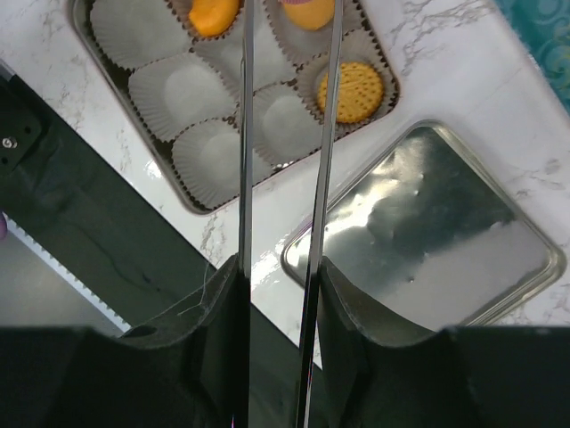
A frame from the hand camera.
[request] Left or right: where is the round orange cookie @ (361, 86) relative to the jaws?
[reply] Right
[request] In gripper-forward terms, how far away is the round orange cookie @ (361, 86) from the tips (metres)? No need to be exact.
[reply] ~0.16 m
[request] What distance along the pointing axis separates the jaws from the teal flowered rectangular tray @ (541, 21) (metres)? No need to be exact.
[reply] ~0.19 m
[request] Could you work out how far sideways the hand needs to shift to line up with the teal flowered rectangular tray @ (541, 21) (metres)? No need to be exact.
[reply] Right 0.19 m
